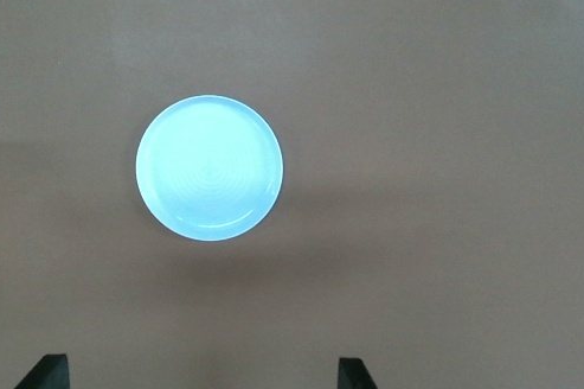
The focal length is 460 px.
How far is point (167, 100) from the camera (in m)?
0.57
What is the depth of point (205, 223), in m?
0.60
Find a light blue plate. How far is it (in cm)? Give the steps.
Location: (207, 160)
Edge pixels: (136, 168), (282, 168)
Apparent size = 282 − 136 = 146 px
Real size ≈ 18.3 cm
Depth = focal length × real size ÷ apparent size = 460 × 18.3 ÷ 146 = 57.7 cm
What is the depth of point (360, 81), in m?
0.58
